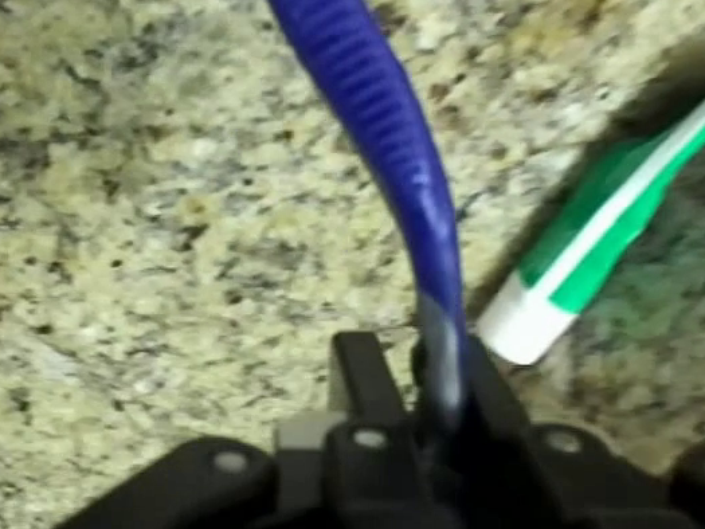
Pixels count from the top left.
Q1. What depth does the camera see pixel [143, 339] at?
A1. 29.8 cm.

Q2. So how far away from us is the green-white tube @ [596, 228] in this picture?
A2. 30.2 cm.

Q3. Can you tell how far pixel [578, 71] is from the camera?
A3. 28.7 cm.

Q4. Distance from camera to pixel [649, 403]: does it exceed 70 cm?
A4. No.

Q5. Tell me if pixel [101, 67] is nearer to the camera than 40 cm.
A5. Yes.

